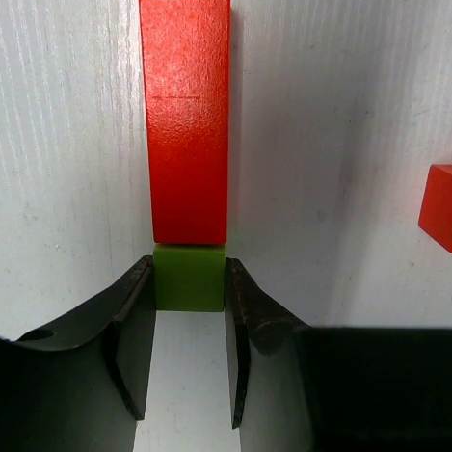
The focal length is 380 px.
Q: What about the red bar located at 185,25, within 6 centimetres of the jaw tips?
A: No.
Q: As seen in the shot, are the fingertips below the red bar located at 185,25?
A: Yes.
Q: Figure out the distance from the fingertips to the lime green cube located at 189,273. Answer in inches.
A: 0.7
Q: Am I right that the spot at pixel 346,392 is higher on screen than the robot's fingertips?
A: No.
